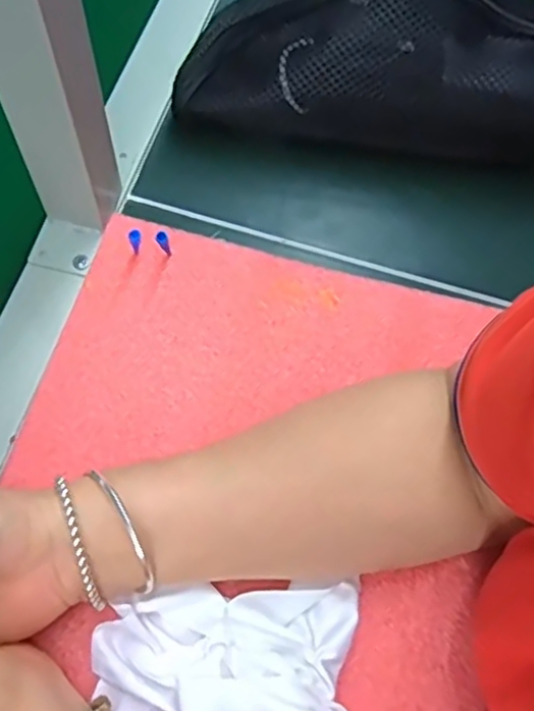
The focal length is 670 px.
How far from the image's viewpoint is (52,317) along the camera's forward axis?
0.395 m

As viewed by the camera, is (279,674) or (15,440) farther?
(15,440)

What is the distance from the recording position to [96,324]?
0.387 metres

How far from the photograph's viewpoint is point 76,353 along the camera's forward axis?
37.9cm

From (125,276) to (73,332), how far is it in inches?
1.81

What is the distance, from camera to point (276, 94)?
0.436 meters

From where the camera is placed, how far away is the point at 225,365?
1.258ft

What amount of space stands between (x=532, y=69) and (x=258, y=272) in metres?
0.207

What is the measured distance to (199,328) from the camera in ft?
1.282

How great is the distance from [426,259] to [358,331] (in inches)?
3.07

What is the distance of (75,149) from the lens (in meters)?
0.347

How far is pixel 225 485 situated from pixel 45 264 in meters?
0.197

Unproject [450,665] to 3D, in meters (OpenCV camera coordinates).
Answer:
(0.088, 0.150, 0.330)

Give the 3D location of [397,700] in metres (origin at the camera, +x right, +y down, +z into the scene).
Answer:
(0.062, 0.164, 0.323)

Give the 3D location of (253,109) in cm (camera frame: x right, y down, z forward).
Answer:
(-0.9, -15.9, 43.6)

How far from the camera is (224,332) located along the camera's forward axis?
15.37 inches

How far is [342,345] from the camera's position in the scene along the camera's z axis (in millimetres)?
392

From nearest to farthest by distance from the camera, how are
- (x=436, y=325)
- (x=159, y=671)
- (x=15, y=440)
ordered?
(x=159, y=671) → (x=15, y=440) → (x=436, y=325)

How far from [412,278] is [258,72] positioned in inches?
6.45

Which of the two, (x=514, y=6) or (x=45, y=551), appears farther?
(x=514, y=6)

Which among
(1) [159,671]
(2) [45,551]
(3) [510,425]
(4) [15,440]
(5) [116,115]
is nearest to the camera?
(3) [510,425]

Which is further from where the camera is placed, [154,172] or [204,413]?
[154,172]

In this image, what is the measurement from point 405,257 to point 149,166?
0.571 feet
